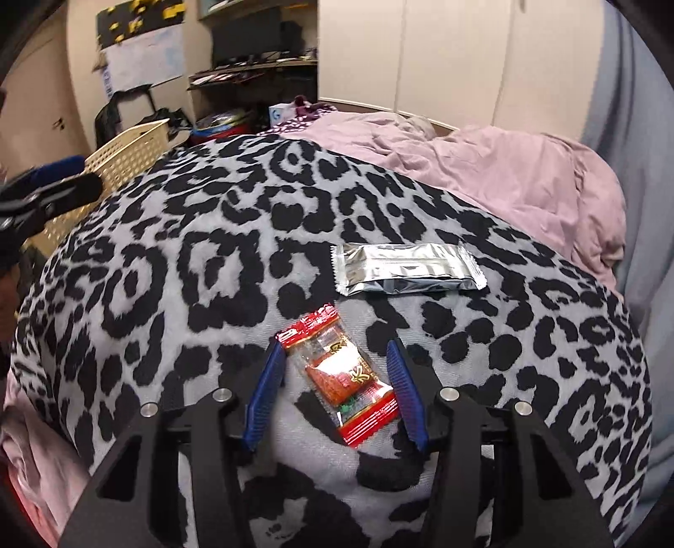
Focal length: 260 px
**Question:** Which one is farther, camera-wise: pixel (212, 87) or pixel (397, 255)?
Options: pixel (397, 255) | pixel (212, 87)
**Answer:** pixel (212, 87)

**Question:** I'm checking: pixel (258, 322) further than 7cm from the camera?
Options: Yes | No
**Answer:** Yes

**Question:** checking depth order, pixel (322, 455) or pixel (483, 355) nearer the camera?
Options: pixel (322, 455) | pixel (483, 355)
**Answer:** pixel (322, 455)

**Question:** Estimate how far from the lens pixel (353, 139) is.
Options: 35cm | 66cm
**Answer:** 66cm

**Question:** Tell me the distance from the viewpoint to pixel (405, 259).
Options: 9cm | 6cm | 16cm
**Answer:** 16cm

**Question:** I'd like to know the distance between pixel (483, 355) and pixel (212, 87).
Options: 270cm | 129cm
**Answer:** 270cm

